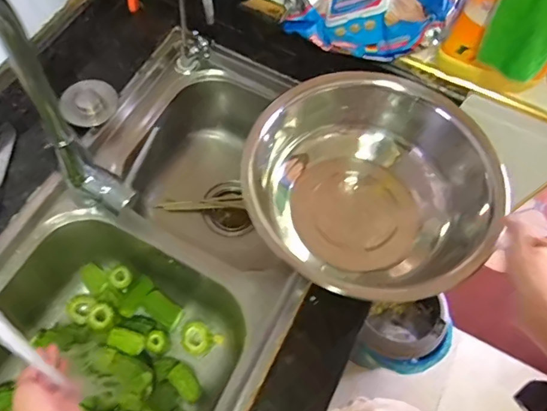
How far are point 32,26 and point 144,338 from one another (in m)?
0.508

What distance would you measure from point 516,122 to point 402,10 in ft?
0.807

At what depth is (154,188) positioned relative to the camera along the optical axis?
0.903m

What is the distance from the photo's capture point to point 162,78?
77.6 centimetres

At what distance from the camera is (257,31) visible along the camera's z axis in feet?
2.563

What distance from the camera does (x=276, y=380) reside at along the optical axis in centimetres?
55.3

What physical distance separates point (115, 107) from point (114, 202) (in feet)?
0.636

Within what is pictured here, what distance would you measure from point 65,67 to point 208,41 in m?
0.230

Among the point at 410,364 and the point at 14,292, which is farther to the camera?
the point at 410,364

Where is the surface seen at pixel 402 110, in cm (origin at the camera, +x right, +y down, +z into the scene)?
(17.6, -13.2, 65.5)

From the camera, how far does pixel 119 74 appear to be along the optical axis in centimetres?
73.3

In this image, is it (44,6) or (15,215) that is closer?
(15,215)

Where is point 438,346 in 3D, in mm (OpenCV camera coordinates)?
(390, 338, 1127)

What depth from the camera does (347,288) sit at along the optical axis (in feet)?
1.661

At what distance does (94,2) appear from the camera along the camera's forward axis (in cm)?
73.9

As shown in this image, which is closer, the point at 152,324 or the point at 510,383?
the point at 152,324

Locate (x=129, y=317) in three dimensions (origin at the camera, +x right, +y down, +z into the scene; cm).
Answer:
(-22.8, 17.5, 70.7)

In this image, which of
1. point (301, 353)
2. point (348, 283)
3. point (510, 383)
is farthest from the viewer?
point (510, 383)

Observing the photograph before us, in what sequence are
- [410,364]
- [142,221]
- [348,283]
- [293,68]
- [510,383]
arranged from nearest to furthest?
[348,283]
[142,221]
[293,68]
[410,364]
[510,383]

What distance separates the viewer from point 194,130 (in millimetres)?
857

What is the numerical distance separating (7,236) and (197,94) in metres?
0.388

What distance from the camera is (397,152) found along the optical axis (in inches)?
26.62

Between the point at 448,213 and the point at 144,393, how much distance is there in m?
0.502
